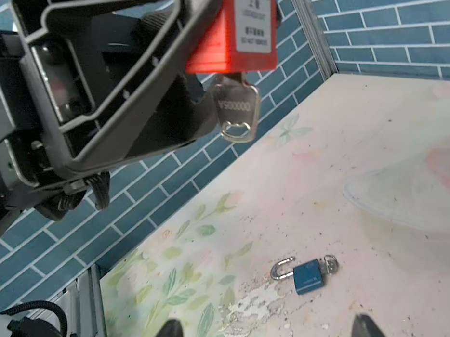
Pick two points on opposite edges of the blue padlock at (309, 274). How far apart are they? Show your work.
True span: about 8.6 cm
Edges: (271, 276), (333, 273)
Span in the image = sqrt((333 - 271)^2 + (276 - 273)^2) = 62 px
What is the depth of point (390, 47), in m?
0.71
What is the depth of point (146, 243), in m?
0.67
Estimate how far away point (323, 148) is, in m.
0.63
